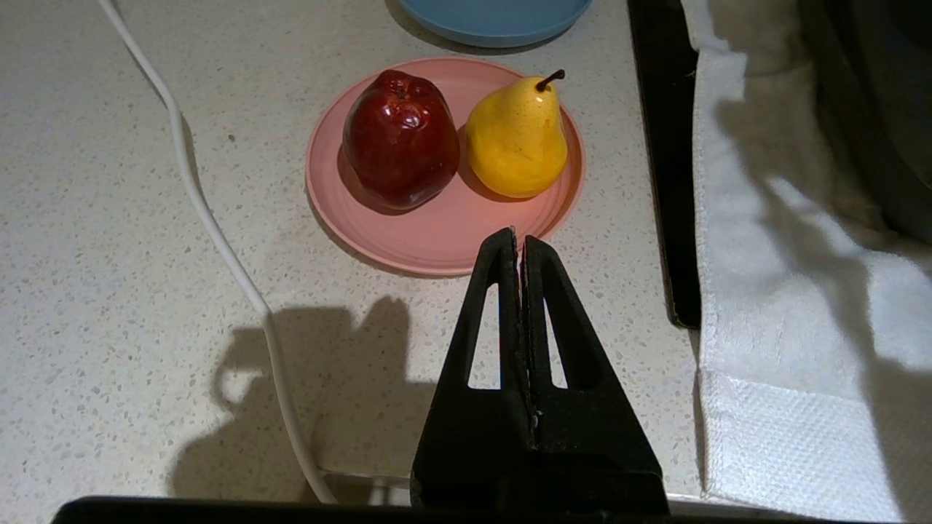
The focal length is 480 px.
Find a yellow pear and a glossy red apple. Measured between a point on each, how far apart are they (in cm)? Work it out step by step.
Yellow pear: at (518, 137), depth: about 29.2 cm
Glossy red apple: at (399, 137), depth: about 27.4 cm
Offset across the image: about 7.1 cm
Depth offset = 29.2 - 27.4 = 1.8 cm
Total distance = sqrt(offset across the image^2 + depth offset^2) = sqrt(7.1^2 + 1.8^2) = 7.3 cm
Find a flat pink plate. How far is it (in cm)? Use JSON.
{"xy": [437, 233], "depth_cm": 32.8}
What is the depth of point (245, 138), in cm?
36.5
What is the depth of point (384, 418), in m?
0.27
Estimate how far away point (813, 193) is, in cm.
35.2
